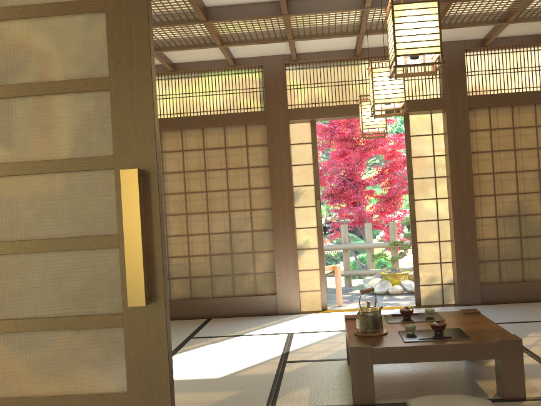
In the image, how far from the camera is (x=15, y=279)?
130 centimetres

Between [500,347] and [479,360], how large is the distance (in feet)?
2.94

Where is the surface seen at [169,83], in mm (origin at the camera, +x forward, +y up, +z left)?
(6634, 1416, 1192)

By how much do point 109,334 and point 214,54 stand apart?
538 centimetres

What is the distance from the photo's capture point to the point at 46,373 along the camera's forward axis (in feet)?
4.23

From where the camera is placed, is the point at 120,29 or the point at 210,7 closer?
the point at 120,29

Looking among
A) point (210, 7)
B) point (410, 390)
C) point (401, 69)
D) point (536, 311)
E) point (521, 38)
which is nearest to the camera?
point (410, 390)

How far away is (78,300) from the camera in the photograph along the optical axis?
129 centimetres

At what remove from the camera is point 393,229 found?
898cm

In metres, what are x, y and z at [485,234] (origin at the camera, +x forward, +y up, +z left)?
(6.25, -0.36, -2.45)

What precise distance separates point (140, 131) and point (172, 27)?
436 cm

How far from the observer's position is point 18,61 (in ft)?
4.29

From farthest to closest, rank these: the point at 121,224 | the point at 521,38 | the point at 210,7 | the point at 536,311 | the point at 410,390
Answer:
the point at 521,38, the point at 536,311, the point at 210,7, the point at 410,390, the point at 121,224

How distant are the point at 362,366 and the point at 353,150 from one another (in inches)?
243

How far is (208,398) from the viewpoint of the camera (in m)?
3.59

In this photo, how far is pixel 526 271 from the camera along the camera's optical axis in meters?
6.19

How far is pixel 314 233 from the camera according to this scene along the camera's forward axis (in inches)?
258

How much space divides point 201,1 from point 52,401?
13.5 ft

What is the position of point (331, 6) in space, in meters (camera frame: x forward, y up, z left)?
(4.84, 1.72, -0.53)

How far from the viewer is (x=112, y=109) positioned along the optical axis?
4.18 feet

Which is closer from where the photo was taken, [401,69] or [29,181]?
[29,181]

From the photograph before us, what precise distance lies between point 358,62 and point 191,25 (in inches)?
82.5
